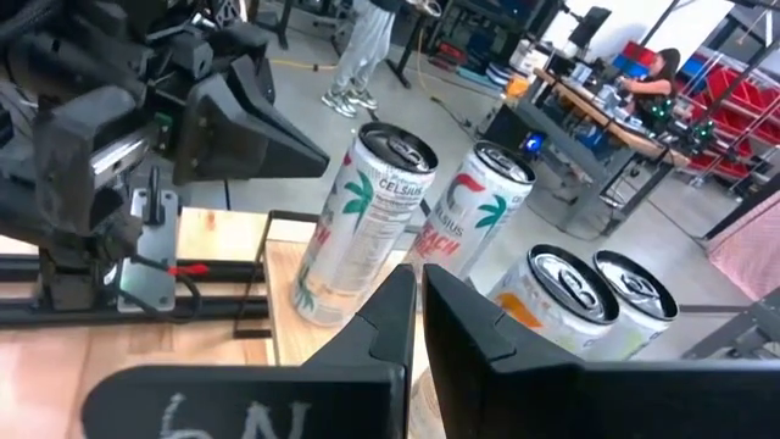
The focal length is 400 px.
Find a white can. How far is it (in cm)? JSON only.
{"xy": [551, 292], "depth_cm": 19.1}
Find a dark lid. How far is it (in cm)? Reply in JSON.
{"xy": [388, 140], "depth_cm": 24.8}
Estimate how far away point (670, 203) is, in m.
4.536
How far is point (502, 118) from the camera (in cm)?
346.9
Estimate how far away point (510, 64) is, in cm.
501.9
